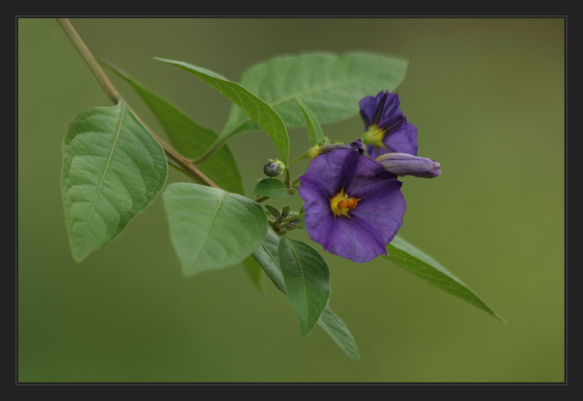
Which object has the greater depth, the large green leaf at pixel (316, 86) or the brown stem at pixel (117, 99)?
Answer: The large green leaf is the more distant one.
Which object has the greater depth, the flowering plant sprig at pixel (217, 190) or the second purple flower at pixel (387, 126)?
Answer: The second purple flower is the more distant one.
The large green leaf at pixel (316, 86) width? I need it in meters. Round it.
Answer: I'd say 0.02 meters.
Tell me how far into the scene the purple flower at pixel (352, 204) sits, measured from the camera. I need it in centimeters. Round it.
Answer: 17 centimeters.
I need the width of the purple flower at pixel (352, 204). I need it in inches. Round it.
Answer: About 1 inch.
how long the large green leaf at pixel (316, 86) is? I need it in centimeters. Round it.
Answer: 5 centimeters, roughly.
